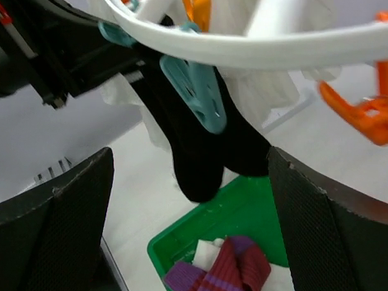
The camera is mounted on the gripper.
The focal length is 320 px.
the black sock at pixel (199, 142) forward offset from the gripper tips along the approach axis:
0.124 m.
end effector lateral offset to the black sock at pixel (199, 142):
Right: 0.009 m.
